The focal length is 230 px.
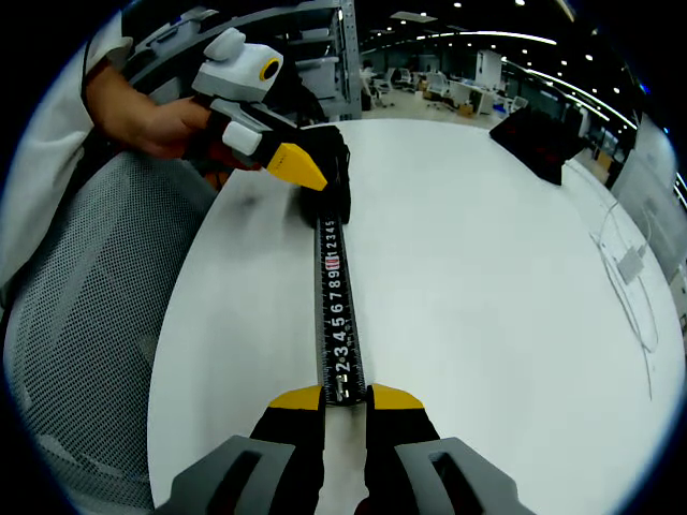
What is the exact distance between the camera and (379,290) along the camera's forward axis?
16.8 cm

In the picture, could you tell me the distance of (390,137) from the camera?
1.160 ft

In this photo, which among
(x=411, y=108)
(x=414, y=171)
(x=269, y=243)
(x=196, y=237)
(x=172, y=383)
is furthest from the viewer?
(x=411, y=108)

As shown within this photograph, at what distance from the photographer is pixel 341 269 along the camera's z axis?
0.527 ft

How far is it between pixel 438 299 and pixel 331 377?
0.319ft

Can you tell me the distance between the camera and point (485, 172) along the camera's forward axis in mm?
271

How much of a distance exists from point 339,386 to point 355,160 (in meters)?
0.29

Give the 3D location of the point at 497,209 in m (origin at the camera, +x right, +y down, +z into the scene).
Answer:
(0.178, -0.074, 0.219)

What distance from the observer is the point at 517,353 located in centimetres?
12.7

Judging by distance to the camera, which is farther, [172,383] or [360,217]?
[360,217]

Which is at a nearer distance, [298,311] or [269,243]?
[298,311]

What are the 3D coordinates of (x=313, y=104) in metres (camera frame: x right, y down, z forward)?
(-0.149, -0.761, 0.817)

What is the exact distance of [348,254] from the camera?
19.1 cm

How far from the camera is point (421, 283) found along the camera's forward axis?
16.9cm

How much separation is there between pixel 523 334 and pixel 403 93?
543.7 centimetres

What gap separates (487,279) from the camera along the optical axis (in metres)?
0.17

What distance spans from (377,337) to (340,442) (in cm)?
7.4

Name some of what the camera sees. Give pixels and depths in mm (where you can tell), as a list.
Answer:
- blade [335, 311]: 133 mm
- grey mesh chair [97, 322]
